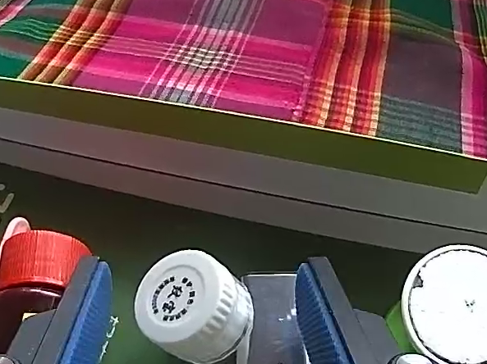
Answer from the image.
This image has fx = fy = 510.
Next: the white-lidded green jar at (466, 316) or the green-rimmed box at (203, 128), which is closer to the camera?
white-lidded green jar
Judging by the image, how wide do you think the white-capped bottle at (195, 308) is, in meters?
0.031
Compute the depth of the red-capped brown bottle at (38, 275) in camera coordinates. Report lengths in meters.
0.123
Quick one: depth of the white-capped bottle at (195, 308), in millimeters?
119
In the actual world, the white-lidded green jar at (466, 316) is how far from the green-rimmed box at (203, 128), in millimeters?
93
